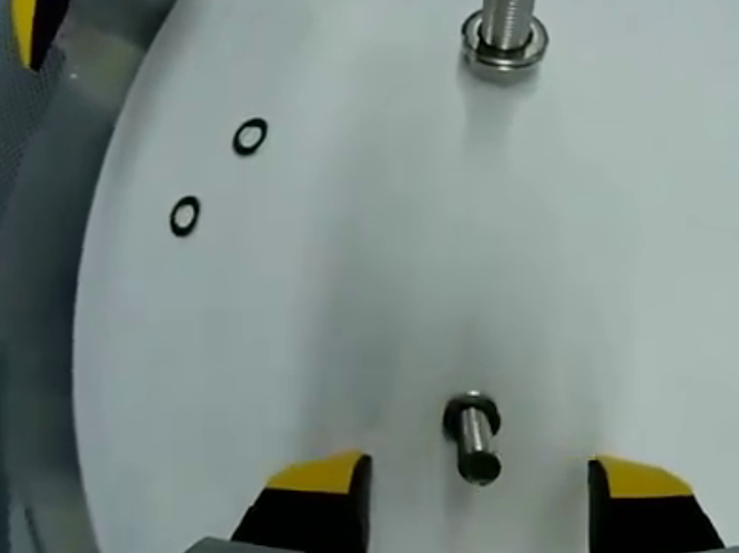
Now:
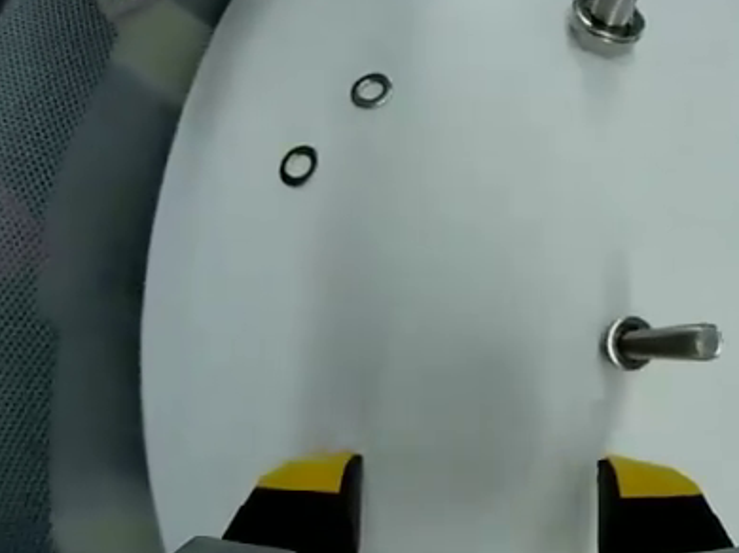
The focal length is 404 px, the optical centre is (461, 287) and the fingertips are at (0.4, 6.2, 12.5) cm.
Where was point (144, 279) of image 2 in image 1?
[77, 310]
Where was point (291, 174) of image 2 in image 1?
[178, 224]
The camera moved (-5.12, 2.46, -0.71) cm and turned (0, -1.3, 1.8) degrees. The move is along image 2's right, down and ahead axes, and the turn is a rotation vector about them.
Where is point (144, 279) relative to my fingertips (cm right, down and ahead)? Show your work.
In image 1: (77, 310)
Lens distortion: too large to triangulate
Depth ≈ 16.6 cm
Right of the camera ≈ -16.8 cm
Down from the camera ≈ -0.5 cm
Offset = (right, down, depth) - fingertips = (-16.8, -0.5, 16.6) - (0.4, 6.2, 12.5) = (-17.2, -6.7, 4.1) cm
Between the fingers? no
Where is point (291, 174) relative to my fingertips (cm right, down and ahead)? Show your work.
In image 1: (178, 224)
Lens distortion: too large to triangulate
Depth ≈ 15.7 cm
Right of the camera ≈ -7.3 cm
Down from the camera ≈ -4.9 cm
Offset = (right, down, depth) - fingertips = (-7.3, -4.9, 15.7) - (0.4, 6.2, 12.5) = (-7.7, -11.1, 3.2) cm
Between the fingers? no
